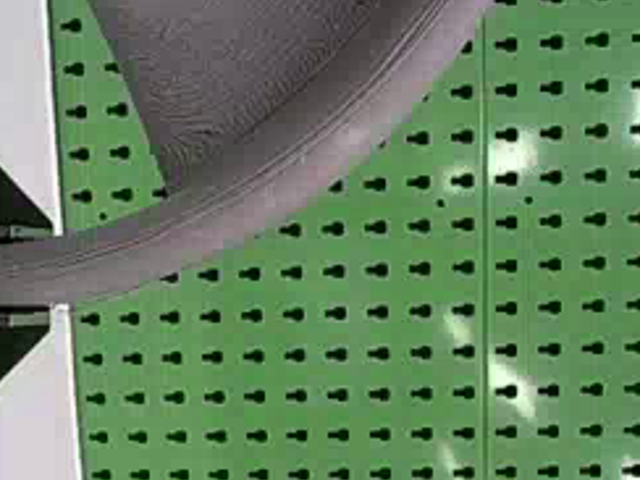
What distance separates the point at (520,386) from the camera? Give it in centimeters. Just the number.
64.4

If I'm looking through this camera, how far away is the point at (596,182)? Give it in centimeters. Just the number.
62.7

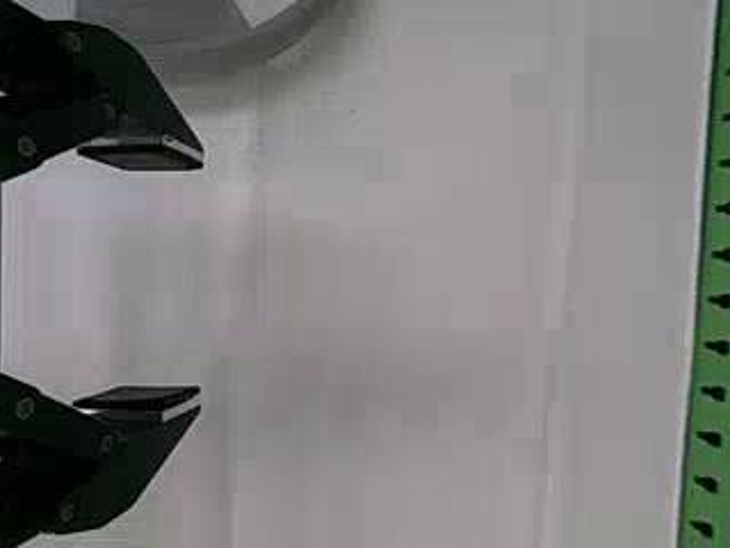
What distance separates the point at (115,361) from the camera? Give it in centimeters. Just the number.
29.4

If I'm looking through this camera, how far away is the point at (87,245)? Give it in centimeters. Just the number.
28.6

